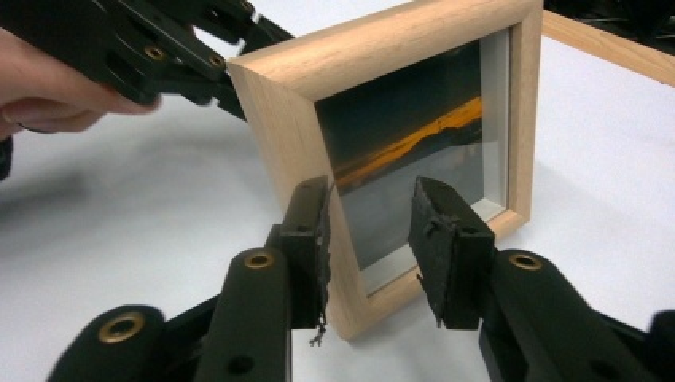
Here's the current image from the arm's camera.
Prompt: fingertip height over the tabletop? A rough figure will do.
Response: 8 centimetres

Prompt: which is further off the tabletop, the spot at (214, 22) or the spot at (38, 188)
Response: The spot at (214, 22)

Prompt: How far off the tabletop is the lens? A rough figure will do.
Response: 17 centimetres

